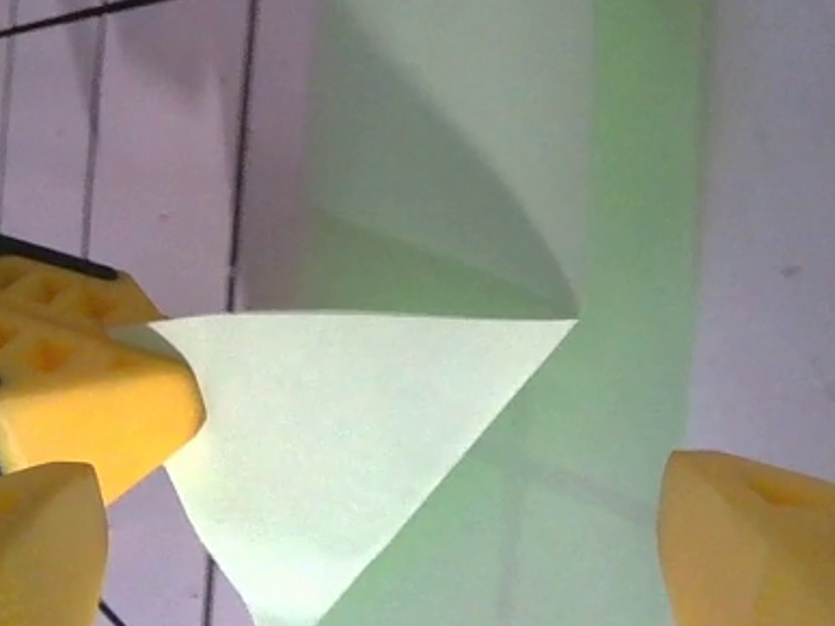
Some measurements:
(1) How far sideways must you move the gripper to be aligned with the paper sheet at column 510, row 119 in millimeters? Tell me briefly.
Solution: Around 26 millimeters right.
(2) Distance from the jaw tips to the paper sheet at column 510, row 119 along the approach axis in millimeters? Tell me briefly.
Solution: Roughly 79 millimeters.
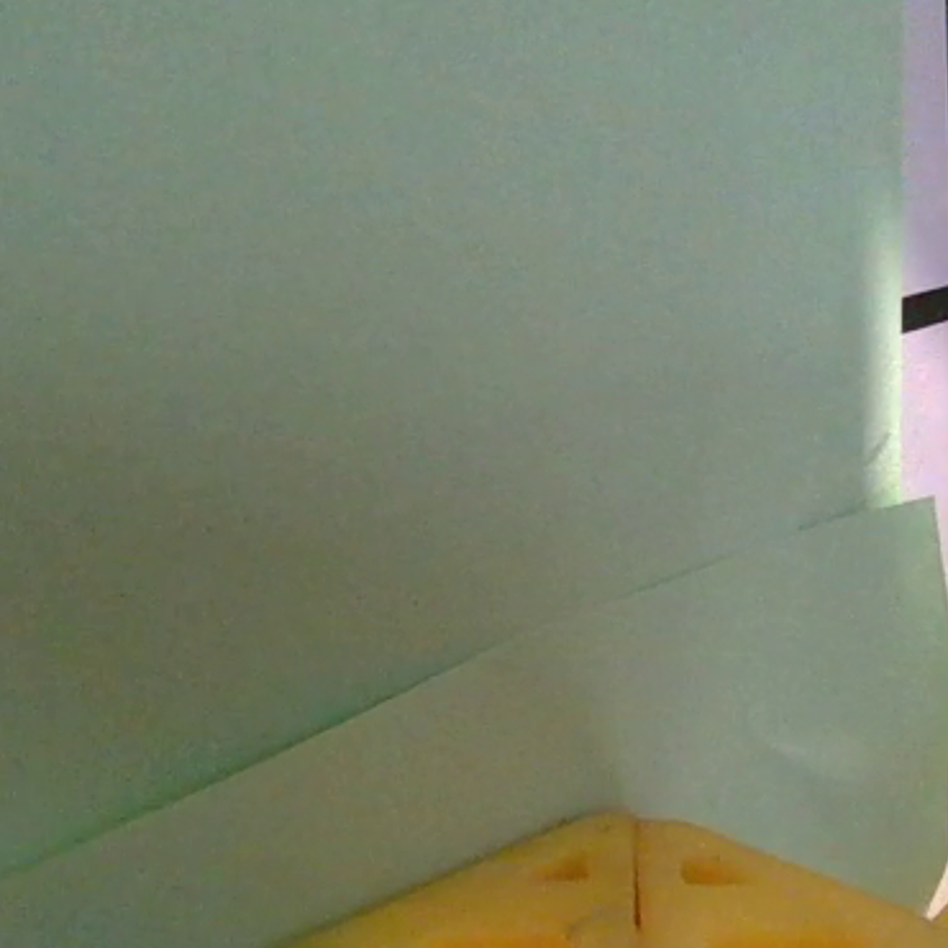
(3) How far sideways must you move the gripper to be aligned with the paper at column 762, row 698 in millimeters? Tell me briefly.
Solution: Around 14 millimeters right.
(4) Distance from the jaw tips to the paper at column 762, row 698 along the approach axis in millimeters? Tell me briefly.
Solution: Roughly 15 millimeters.
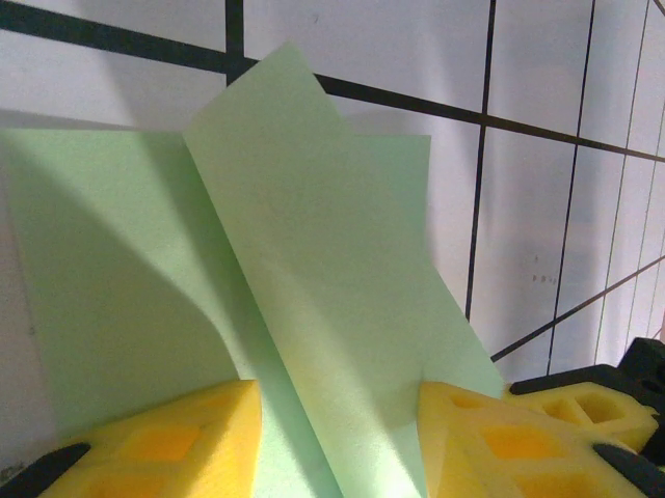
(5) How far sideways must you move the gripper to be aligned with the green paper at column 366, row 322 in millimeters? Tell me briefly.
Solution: Around 6 millimeters right.
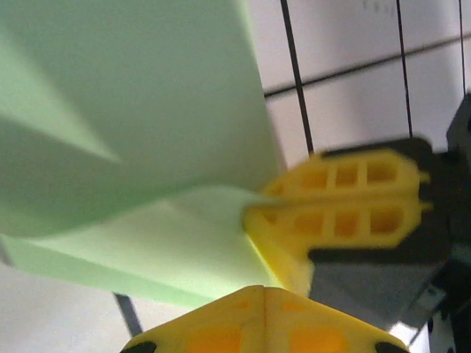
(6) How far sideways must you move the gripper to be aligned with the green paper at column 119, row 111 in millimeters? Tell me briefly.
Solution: Around 43 millimeters left.
